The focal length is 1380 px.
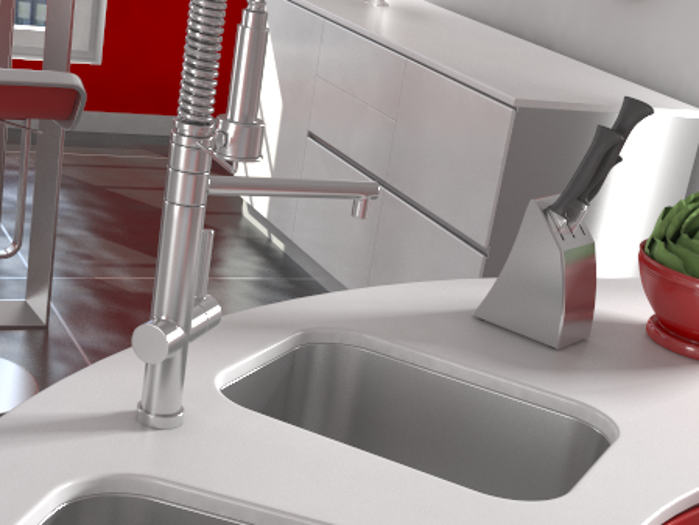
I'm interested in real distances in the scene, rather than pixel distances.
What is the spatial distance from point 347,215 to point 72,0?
3.80 ft

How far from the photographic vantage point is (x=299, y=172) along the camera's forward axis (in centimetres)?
472

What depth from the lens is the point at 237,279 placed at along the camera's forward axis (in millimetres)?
4589

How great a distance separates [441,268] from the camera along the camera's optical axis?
3.84 meters

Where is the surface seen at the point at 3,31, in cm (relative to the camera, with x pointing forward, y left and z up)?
(429, 107, 71)

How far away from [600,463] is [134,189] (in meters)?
4.14

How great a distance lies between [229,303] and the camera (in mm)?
4361

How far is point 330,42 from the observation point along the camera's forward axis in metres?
4.51

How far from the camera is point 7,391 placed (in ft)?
11.3

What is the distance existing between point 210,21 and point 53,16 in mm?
2563

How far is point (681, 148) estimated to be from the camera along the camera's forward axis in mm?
3800

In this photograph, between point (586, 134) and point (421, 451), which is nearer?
point (421, 451)

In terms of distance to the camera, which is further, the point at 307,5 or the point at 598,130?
the point at 307,5

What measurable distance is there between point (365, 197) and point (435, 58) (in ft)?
8.52

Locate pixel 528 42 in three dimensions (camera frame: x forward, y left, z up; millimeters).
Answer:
(4546, -577, 706)

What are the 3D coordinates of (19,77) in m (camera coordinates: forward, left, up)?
(3.03, 0.72, 0.40)

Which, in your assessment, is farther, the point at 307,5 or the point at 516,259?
the point at 307,5

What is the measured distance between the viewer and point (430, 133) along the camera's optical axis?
3911 mm

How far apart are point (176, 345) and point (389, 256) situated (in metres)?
2.79

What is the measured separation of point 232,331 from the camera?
167 cm

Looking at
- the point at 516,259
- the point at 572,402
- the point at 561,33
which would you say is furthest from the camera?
the point at 561,33

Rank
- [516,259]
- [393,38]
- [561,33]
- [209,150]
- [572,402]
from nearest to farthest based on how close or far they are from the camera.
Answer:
[209,150], [572,402], [516,259], [393,38], [561,33]

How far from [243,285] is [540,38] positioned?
128 cm
